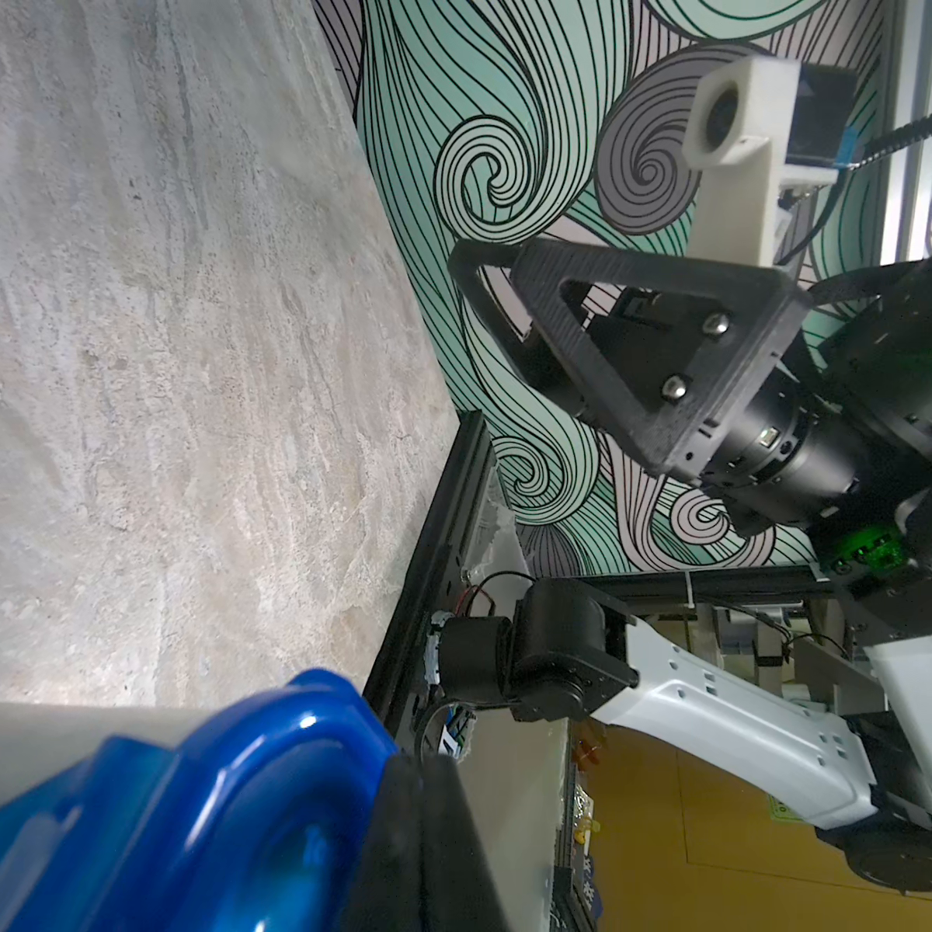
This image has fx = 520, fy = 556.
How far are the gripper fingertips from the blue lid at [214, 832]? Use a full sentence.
The gap from the gripper tips to the blue lid at [214, 832] is around 0.035m.
